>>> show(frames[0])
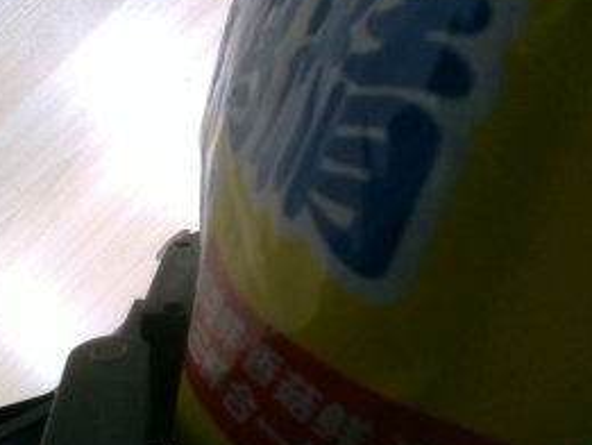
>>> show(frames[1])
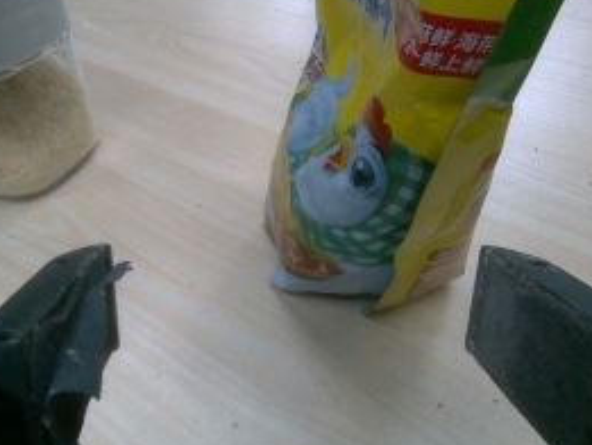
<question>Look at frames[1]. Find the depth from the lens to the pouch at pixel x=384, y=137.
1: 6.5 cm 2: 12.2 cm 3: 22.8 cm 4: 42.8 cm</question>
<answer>2</answer>
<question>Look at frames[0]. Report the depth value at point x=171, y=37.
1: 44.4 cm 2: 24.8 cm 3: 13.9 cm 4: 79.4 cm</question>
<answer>2</answer>
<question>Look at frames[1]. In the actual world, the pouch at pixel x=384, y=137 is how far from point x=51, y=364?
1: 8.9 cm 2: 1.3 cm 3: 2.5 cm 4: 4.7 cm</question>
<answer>1</answer>
